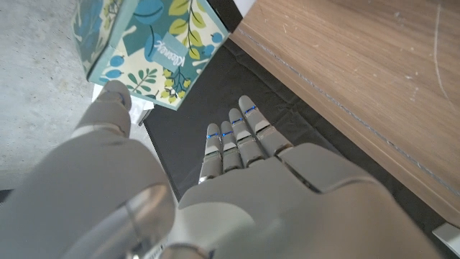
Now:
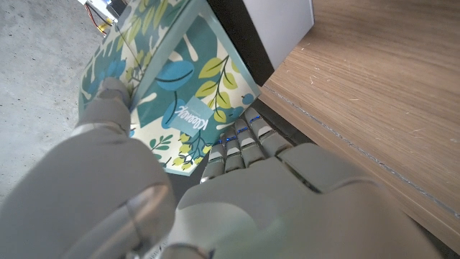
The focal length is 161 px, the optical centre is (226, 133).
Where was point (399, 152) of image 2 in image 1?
[349, 92]
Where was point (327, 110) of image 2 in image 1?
[300, 59]
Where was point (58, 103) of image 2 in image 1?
[38, 62]
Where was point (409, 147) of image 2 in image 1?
[354, 86]
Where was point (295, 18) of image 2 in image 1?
out of view
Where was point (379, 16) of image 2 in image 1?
out of view
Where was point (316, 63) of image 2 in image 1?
[285, 11]
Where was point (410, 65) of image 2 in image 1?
[341, 10]
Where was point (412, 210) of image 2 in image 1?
[366, 146]
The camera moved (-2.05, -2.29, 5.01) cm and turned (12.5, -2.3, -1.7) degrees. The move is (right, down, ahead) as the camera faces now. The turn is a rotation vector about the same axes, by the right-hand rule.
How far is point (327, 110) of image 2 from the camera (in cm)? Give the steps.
Same point in image 1: (300, 59)
Lens distortion: small, but non-square pixels can throw off triangulation
Depth ~ 31.6 cm
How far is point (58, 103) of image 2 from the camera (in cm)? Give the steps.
Same point in image 1: (38, 62)
Lens distortion: small, but non-square pixels can throw off triangulation
Depth ~ 76.8 cm
